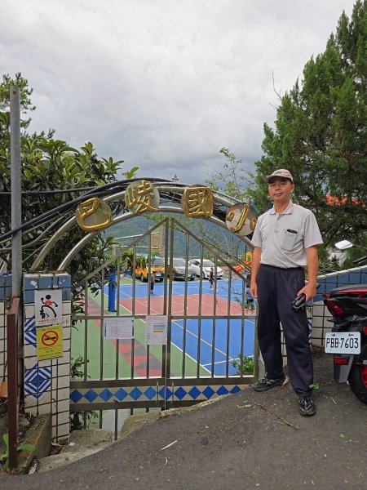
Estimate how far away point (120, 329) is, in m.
4.082
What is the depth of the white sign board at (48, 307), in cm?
354.7
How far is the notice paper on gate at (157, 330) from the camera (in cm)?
414.8
